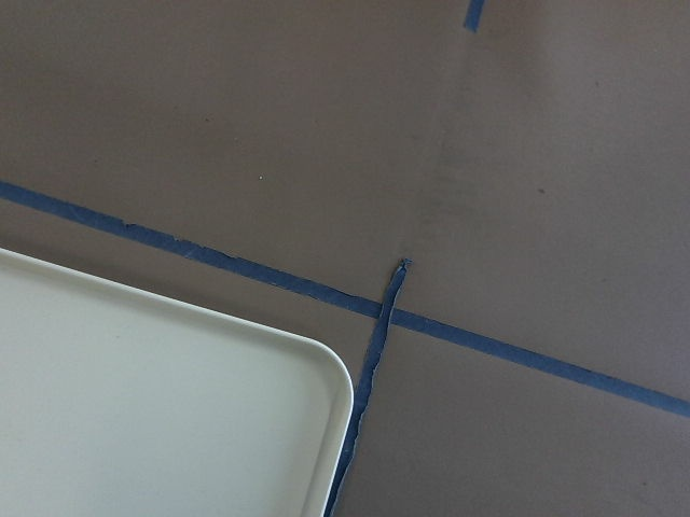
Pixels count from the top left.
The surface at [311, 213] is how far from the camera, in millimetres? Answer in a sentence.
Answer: The surface at [311, 213] sits 315 millimetres from the camera.
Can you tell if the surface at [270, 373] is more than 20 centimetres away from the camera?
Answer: yes
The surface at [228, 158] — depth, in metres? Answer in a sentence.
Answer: The surface at [228, 158] appears at a camera distance of 0.314 metres.
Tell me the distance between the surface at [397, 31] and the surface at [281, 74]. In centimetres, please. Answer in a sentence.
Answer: The distance from the surface at [397, 31] to the surface at [281, 74] is 8.5 centimetres.
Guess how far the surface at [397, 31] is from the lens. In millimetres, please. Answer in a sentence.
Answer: The surface at [397, 31] is at a depth of 341 millimetres.
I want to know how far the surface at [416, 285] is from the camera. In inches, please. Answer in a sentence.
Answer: The range from the camera to the surface at [416, 285] is 12.5 inches.
